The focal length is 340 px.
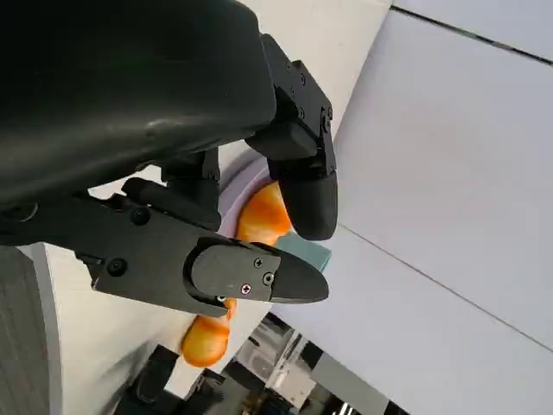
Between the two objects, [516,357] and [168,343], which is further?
[516,357]

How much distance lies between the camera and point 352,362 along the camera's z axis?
88.0cm

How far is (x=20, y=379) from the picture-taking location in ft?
4.37

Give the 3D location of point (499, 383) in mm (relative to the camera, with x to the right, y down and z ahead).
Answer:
(438, 351, 673)

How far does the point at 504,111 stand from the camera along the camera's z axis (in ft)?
1.66

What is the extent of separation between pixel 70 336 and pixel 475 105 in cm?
58.7

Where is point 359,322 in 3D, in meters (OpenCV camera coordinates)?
(0.190, 0.276, 0.818)

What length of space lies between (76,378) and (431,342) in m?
0.69

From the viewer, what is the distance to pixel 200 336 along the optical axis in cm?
43.6

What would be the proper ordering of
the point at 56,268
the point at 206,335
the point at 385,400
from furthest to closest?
the point at 385,400 > the point at 206,335 > the point at 56,268

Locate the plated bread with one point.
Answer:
[259, 215]

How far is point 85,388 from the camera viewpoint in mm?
280

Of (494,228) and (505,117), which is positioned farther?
(494,228)

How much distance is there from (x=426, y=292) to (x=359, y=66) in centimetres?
45.8

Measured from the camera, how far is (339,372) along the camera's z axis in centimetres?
164.5

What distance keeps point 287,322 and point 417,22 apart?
0.78 m

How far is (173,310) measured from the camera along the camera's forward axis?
37.3 cm

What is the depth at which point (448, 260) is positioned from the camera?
63.6 cm
